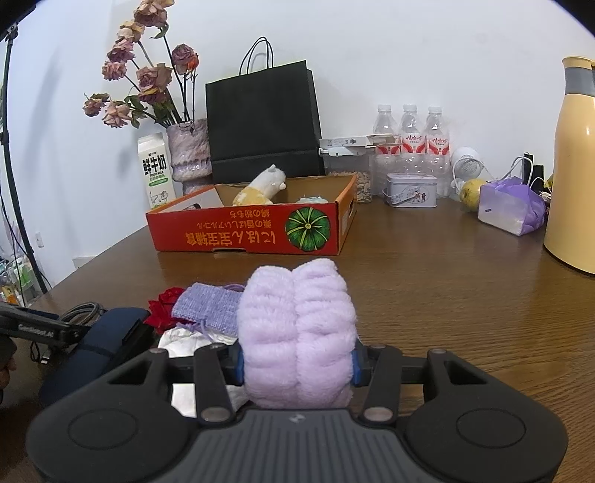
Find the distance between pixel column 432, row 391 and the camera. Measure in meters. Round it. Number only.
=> 0.07
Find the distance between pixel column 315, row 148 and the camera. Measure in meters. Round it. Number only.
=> 0.53
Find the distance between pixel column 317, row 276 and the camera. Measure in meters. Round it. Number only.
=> 0.12
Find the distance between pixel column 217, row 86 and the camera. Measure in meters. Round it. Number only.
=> 0.52
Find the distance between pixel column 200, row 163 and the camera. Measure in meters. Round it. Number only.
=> 0.60
